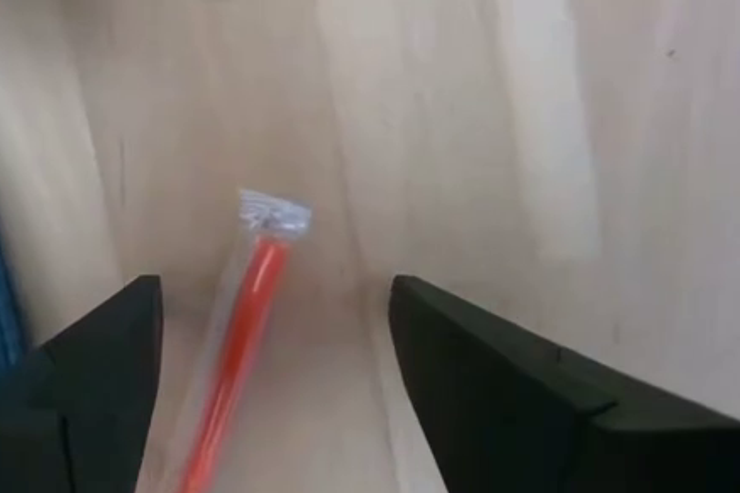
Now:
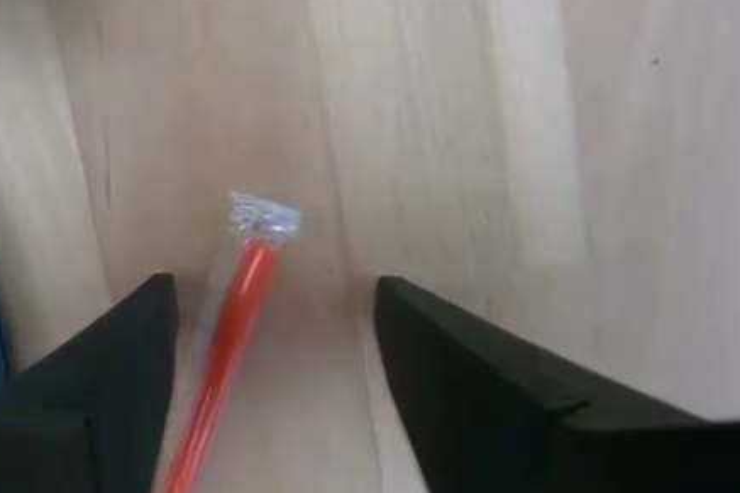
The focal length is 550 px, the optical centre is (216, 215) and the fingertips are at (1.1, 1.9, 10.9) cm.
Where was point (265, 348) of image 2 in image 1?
[277, 345]
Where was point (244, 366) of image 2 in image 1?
[257, 364]
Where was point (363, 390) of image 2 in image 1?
[376, 387]
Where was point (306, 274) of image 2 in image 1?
[322, 272]
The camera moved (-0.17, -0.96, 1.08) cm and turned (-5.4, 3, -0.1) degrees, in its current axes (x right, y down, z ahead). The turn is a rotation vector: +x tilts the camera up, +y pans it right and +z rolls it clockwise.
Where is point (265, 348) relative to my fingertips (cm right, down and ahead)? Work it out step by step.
Same point in image 1: (277, 345)
Lens distortion: small
Corrected for the turn = (277, 345) rotated by (5.4, -3, 0.1) degrees = (247, 291)
Shift in y = 291 - 348 = -57 px
Pixels from centre = 291 - 215 = 76 px
Depth = (focal length * move down - pixels from centre * move ahead) / shift = (550 * (-0.96) - 76 * 1.08) / (-57) = (-528 - 82.08) / (-57) = -610.08 / (-57) = 10.7 cm
Right of the camera = (x - centre x) * depth / focal length = (265 - 216) * 10.7 / 550 = 1.0 cm
Down from the camera = (y - centre y) * depth / focal length = (348 - 215) * 10.7 / 550 = 2.6 cm
Offset = (right, down, depth) - fingertips = (1.0, 2.6, 10.7) - (1.1, 1.9, 10.9) = (-0.1, 0.7, -0.2) cm
Between the fingers? yes
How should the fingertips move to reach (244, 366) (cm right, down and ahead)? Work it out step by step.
Same point in image 1: (257, 364)
Lens distortion: small
Corrected for the turn = (257, 364) rotated by (5.4, -3, 0.1) degrees = (227, 309)
Shift in y = 309 - 366 = -57 px
Pixels from centre = 309 - 215 = 94 px
Depth = (focal length * move down - pixels from centre * move ahead) / shift = (550 * (-0.96) - 94 * 1.08) / (-57) = (-528 - 101.52) / (-57) = -629.52 / (-57) = 11.0 cm
Right of the camera = (x - centre x) * depth / focal length = (244 - 216) * 11.0 / 550 = 0.6 cm
Down from the camera = (y - centre y) * depth / focal length = (366 - 215) * 11.0 / 550 = 3.0 cm
Offset = (right, down, depth) - fingertips = (0.6, 3.0, 11.0) - (1.1, 1.9, 10.9) = (-0.5, 1.1, 0.1) cm
Between the fingers? maybe
